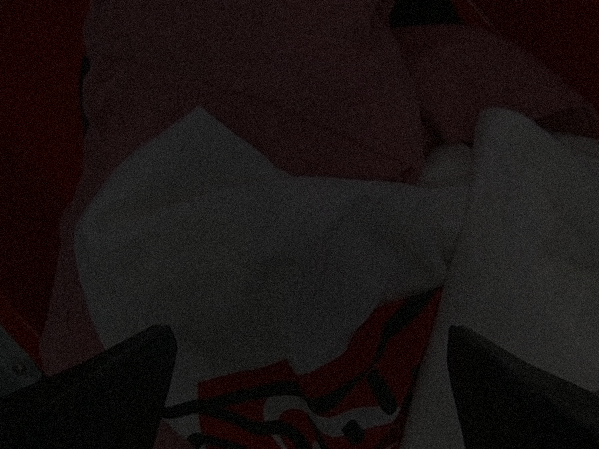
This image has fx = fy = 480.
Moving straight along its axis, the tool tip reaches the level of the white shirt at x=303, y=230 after 3 cm.
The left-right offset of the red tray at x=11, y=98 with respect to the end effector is 18 cm to the left.
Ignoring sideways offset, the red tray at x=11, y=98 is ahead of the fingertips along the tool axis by 18 cm.
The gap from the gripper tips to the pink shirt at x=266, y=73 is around 9 cm.
